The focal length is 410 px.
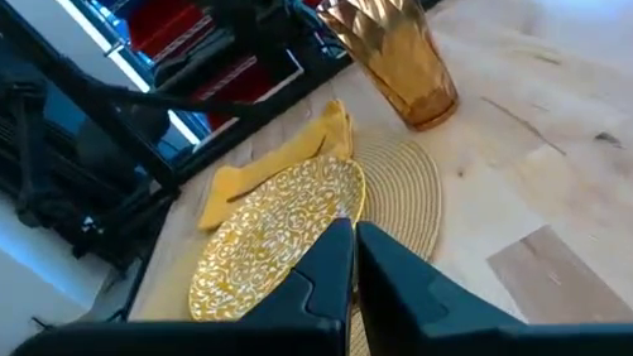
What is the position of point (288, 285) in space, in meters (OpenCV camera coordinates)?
(-0.005, 0.018, 0.067)

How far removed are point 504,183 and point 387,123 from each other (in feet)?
0.655

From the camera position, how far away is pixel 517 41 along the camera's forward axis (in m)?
0.448

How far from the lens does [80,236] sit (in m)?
0.889

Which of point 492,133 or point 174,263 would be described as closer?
point 492,133

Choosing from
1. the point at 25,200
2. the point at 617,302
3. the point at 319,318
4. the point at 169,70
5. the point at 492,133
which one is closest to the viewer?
the point at 319,318

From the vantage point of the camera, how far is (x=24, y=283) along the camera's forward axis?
117.76 inches

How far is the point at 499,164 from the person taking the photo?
32.7 cm

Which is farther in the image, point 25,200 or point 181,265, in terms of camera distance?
point 25,200

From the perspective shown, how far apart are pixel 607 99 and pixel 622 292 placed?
0.165 meters

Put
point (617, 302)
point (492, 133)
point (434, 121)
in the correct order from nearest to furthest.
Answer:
point (617, 302)
point (492, 133)
point (434, 121)

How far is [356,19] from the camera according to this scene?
36.8 cm

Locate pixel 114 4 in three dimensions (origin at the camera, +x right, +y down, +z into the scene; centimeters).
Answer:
(-130.7, -112.3, 259.0)

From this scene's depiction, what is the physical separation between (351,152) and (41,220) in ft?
2.375

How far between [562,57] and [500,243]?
214mm

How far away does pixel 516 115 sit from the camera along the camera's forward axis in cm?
35.8

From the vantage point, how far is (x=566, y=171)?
0.284 m

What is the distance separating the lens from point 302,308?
2.40 inches

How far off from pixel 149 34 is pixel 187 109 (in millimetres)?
2301

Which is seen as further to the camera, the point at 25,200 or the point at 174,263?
the point at 25,200

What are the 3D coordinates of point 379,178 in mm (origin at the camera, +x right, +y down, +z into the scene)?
(63, 0, 412)

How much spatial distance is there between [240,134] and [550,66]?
1.805ft

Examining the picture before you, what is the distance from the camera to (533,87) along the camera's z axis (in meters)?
0.371
